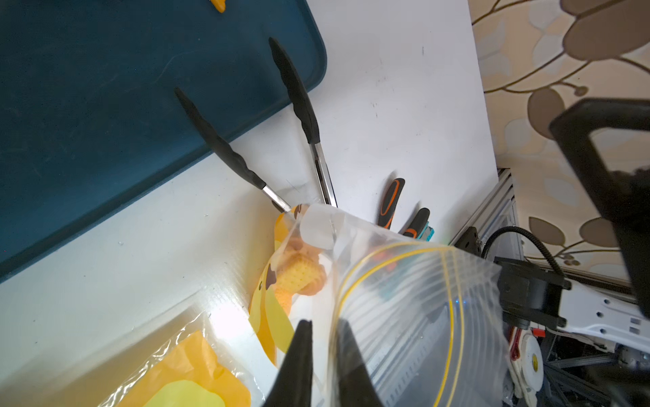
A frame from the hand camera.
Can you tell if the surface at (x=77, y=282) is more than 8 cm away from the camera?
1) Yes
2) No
1
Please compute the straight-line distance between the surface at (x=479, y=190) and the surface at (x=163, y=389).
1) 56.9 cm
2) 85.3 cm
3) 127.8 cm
1
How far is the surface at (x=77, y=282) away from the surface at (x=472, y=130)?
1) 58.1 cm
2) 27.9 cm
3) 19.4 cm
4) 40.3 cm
1
